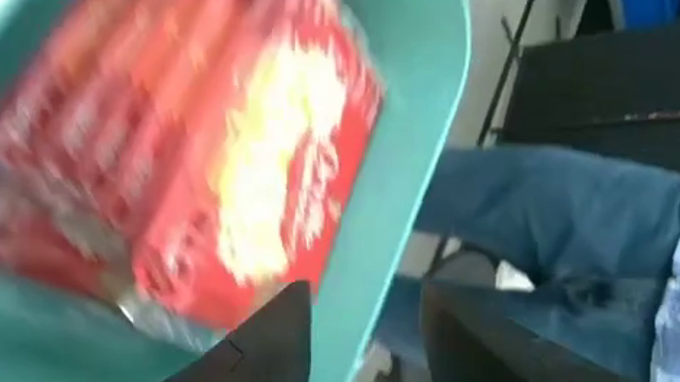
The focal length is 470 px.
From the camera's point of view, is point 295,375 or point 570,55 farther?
point 570,55

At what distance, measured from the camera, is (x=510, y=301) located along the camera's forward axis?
779 millimetres

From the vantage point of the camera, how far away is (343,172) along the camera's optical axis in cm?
24.2

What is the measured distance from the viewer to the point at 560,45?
2.515 metres

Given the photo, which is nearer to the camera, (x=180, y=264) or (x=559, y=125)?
(x=180, y=264)

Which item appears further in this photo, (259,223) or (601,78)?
(601,78)

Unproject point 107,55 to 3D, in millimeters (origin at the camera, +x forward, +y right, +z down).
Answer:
(192, -95, -55)

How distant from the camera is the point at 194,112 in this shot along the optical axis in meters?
0.184

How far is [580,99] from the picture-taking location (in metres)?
2.249

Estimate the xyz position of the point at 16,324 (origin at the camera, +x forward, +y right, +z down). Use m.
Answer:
(0.201, -0.147, 0.060)

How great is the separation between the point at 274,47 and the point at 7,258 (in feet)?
0.482

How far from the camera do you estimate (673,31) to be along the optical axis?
84.56 inches

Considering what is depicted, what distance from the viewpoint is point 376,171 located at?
0.259 metres

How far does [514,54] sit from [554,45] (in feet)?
0.656

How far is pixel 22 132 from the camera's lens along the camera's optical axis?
0.172m

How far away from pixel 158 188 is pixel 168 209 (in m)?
0.010

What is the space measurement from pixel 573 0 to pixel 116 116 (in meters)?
3.508

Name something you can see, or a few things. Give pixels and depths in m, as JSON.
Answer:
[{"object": "basket", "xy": [413, 88], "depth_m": 0.271}]
